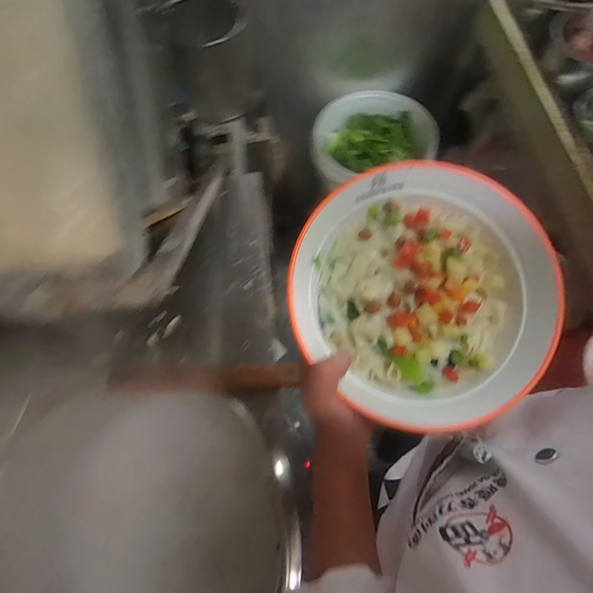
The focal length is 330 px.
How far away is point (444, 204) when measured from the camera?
1.019 feet

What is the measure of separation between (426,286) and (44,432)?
0.755 metres

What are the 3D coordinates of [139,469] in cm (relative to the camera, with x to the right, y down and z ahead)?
(-32.7, 36.1, 69.8)

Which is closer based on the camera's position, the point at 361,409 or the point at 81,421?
the point at 361,409

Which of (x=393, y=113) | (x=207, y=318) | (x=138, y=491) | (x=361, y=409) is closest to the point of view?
(x=361, y=409)

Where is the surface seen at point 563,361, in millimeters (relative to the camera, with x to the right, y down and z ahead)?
(434, 106, 543)

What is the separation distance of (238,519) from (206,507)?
73 mm

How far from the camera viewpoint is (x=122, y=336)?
55.9 cm

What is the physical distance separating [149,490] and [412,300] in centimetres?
69.3

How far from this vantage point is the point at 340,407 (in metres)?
0.261

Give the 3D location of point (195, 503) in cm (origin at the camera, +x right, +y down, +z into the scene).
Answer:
(-21.0, 43.2, 69.7)

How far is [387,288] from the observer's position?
11.53 inches

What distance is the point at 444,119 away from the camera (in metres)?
0.974

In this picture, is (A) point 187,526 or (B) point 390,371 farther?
(A) point 187,526

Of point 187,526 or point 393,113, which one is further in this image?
point 393,113

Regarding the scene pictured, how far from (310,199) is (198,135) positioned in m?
0.514

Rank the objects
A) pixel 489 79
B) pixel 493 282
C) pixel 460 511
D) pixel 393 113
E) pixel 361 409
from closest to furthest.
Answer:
pixel 460 511 → pixel 361 409 → pixel 493 282 → pixel 489 79 → pixel 393 113

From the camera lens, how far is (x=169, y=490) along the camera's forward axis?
697 millimetres

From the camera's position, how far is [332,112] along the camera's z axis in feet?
3.092

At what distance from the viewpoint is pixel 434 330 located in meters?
0.289

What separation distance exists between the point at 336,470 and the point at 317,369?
9.6cm

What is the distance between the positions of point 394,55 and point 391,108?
0.508ft

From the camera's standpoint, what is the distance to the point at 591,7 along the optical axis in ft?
1.737
